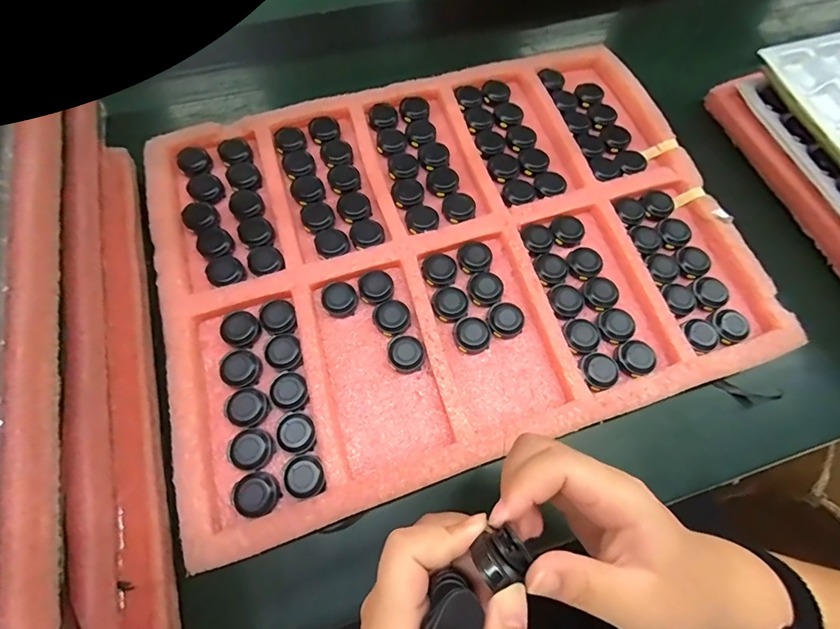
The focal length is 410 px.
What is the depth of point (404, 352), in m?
0.32
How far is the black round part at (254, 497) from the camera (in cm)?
28.8
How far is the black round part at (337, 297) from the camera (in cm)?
34.5
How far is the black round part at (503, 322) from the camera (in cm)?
34.3
